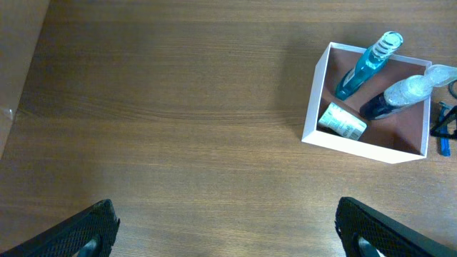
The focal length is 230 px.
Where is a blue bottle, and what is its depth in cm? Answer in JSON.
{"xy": [372, 61], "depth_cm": 39.8}
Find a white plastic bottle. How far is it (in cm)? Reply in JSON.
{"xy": [410, 91], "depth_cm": 39.2}
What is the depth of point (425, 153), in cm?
39.5
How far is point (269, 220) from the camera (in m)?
0.466
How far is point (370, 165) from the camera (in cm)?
48.3
